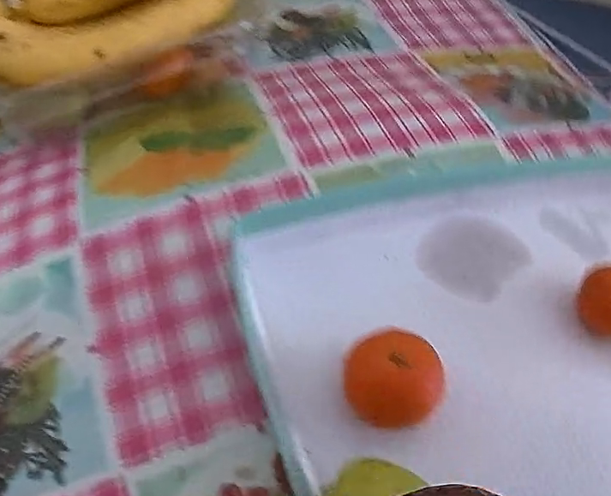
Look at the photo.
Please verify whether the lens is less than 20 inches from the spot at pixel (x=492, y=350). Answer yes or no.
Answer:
Yes
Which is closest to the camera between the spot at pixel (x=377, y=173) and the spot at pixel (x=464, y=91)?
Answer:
The spot at pixel (x=377, y=173)
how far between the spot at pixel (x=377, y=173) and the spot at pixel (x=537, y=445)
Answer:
6.5 inches
